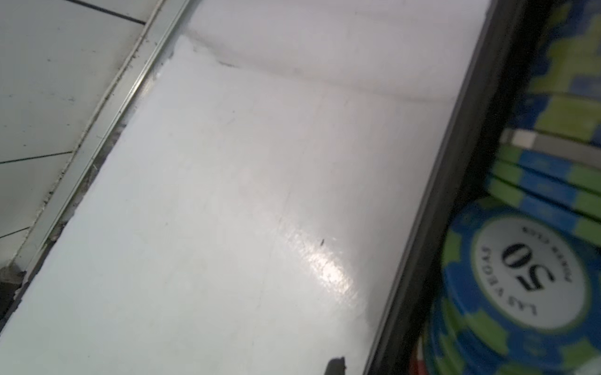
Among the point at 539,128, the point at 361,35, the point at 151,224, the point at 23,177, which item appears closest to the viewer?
the point at 539,128

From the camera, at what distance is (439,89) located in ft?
0.29

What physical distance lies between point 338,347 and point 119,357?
0.10m

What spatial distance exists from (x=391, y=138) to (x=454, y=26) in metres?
0.04

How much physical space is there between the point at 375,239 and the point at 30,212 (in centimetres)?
17.7

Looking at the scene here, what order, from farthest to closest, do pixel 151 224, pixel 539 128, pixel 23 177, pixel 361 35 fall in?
pixel 23 177 > pixel 151 224 > pixel 361 35 > pixel 539 128

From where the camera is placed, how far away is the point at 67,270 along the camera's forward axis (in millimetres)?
150

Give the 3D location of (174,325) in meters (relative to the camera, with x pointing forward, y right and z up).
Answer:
(0.137, -0.050, -0.053)

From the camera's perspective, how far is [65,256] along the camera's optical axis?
0.489 ft

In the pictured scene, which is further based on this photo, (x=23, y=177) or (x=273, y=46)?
(x=23, y=177)

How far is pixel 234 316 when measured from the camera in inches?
4.98

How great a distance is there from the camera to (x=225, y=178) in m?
0.12

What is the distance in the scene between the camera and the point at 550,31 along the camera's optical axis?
0.07m

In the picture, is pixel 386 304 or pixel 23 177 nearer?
pixel 386 304

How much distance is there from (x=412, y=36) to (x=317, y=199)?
5.6 cm

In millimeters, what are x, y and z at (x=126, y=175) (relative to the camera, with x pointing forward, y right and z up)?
(132, -64, 4)

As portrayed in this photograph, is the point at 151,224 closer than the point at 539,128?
No

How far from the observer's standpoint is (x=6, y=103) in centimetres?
14.4

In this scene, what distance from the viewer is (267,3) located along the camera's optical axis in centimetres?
10.3

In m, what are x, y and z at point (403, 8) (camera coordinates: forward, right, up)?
(0.089, 0.031, 0.049)

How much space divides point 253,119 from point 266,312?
66mm

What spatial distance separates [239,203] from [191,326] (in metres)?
0.05

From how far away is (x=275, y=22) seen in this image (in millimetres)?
103
